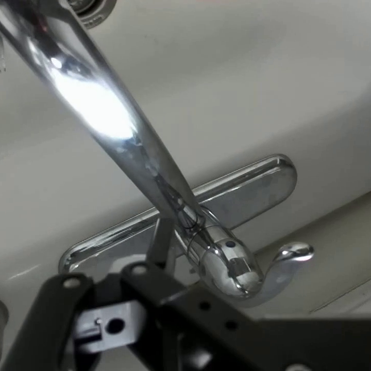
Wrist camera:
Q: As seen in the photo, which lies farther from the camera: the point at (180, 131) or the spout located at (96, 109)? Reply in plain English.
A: The point at (180, 131) is further.
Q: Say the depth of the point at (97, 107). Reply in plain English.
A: 17.5 centimeters.
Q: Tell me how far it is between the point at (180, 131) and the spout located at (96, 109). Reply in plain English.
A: approx 25.8 centimeters
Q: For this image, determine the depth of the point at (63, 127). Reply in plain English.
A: The point at (63, 127) sits about 48.2 centimeters away.
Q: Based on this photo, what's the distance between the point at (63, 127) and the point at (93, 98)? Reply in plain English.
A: About 33.2 centimeters, straight-line.
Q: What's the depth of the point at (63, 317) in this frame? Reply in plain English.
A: I'd say 9.5 centimeters.
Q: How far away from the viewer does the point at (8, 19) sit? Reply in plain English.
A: It's 14.8 centimeters away.
